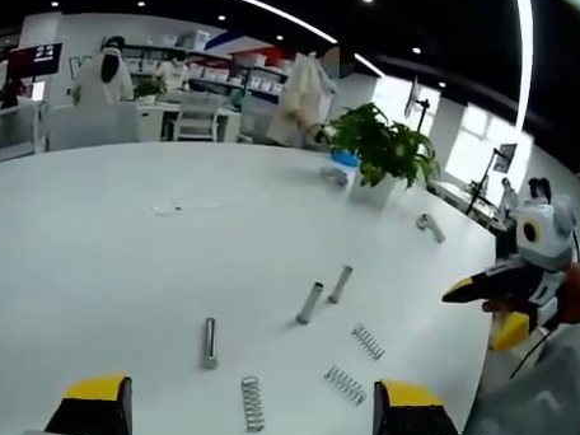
1. How much more remote from the camera is the surface at (269, 87) than the white table at (88, 262)? I need it in meters. Return JSON.
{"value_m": 5.16}
2. How far is the surface at (394, 196) from where the picture was taken? I need it in meters. Return JSON.
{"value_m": 1.20}
3. What's the camera depth reading for the surface at (291, 205)? I need it in meters. Return JSON.
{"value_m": 0.67}
4. From this vantage point, how far off is the surface at (383, 56)? I need it in meters. Return JSON.
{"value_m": 4.73}
5. The surface at (145, 216) and the surface at (276, 45): distance? I need it in meters. Return JSON.
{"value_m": 6.50}
6. Could you estimate how far the surface at (276, 45) is from the camera? I need it in meters. Return JSON.
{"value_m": 5.46}
7. Estimate depth: the surface at (228, 84). I need it in meters. Return JSON.
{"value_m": 4.96}
